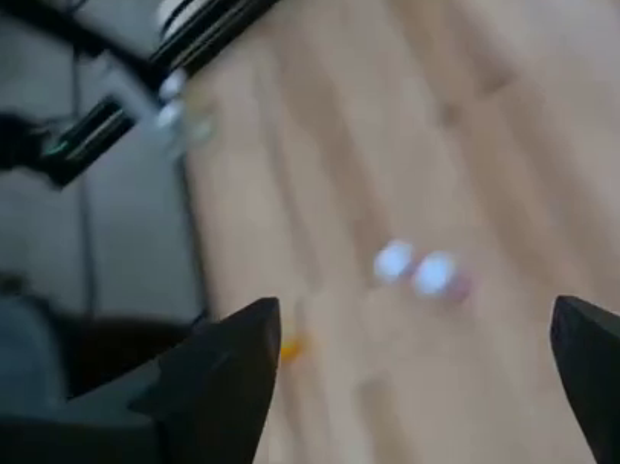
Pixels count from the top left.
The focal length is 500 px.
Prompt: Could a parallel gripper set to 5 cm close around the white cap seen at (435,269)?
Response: yes

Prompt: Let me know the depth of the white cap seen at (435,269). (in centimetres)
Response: It's 37.1 cm away.

